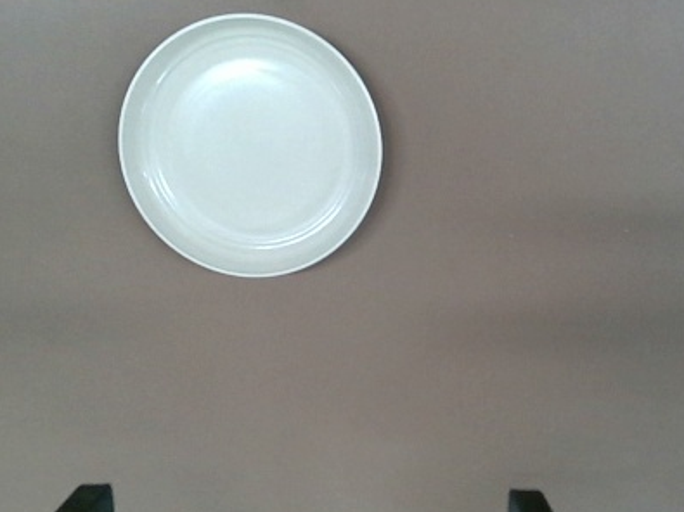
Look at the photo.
Find the distance between the beige plate @ (251, 144) and the camera. Report lengths in inches.
Roughly 20.7 inches
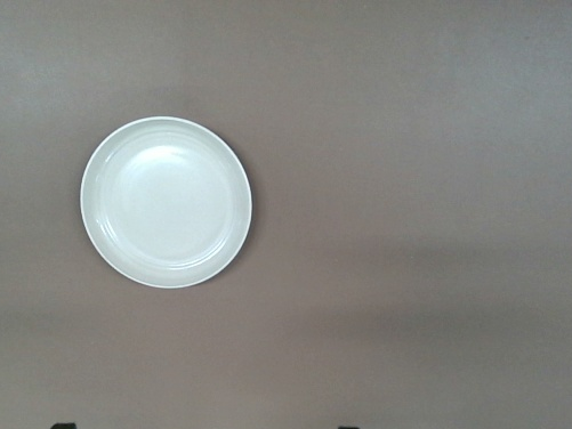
Find the distance between the beige plate @ (166, 202) and the camera. Report lengths in inches.
Roughly 20.9 inches
